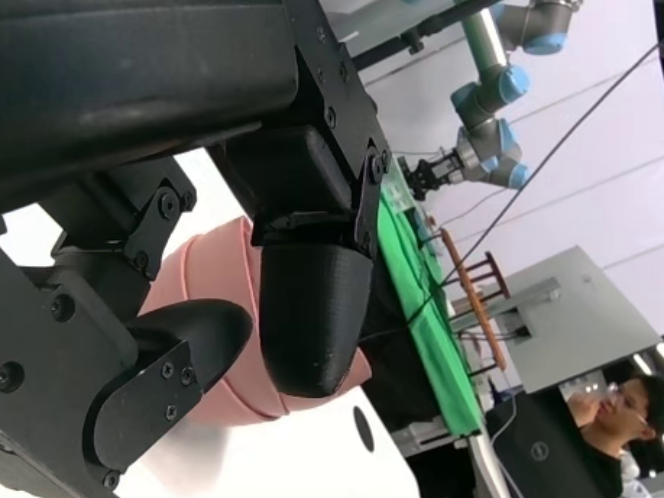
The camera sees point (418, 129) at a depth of 2.46 m.
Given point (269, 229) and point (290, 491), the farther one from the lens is point (290, 491).
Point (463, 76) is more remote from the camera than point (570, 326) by 0.53 m.
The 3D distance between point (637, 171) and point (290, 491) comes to 2.65 m.
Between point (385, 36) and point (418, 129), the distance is 0.61 m.
